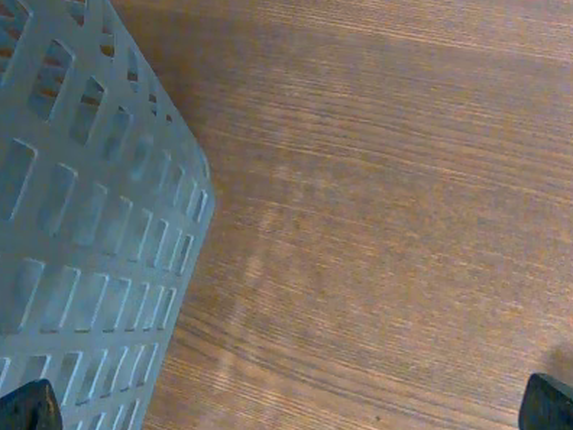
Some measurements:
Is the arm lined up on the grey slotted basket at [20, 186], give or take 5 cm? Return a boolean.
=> false
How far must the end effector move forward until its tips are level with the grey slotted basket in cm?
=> approx. 8 cm
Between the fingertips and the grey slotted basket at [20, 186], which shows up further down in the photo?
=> the fingertips
